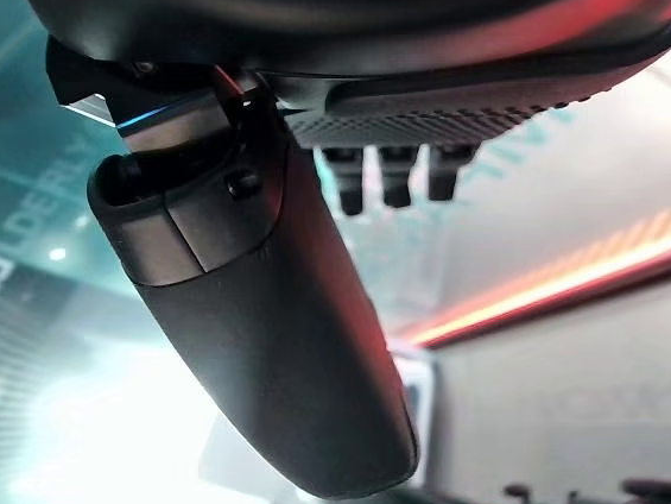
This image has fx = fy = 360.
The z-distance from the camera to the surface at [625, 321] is 0.734 meters.
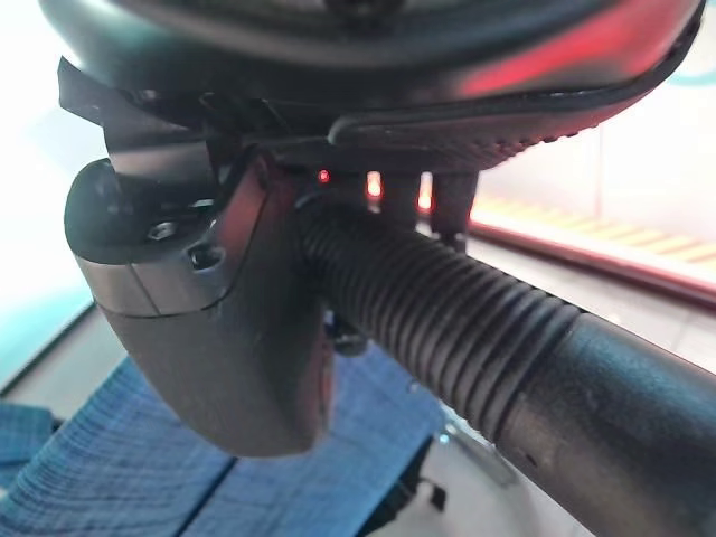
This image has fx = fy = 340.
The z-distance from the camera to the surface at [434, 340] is 0.070 meters.
